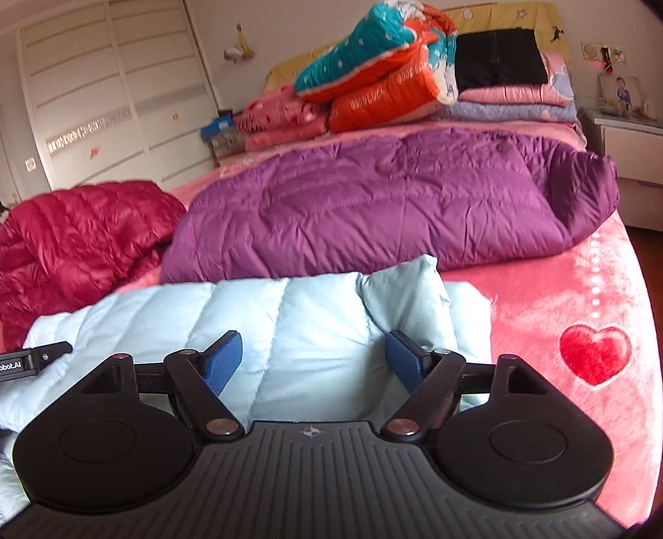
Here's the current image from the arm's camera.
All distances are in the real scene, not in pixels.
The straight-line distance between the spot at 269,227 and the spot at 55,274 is 32.7 centimeters.
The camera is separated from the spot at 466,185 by 23.8 centimeters.
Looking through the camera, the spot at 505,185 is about 22.8 centimeters away.
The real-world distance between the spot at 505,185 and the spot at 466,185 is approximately 3.7 centimeters.
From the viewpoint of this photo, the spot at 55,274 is 31.4 centimeters away.
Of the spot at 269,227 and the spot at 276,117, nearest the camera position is the spot at 269,227.
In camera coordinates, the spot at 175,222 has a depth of 42.4 centimeters.
